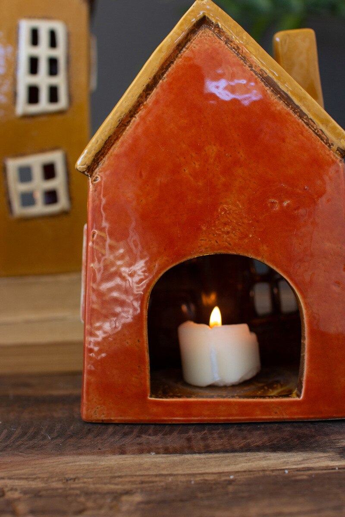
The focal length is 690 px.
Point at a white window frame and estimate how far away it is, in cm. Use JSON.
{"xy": [42, 67], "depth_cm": 42.7}
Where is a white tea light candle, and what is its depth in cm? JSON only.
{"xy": [217, 352], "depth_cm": 31.7}
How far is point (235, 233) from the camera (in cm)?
29.2
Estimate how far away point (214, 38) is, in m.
0.296
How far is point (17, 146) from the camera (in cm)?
42.5
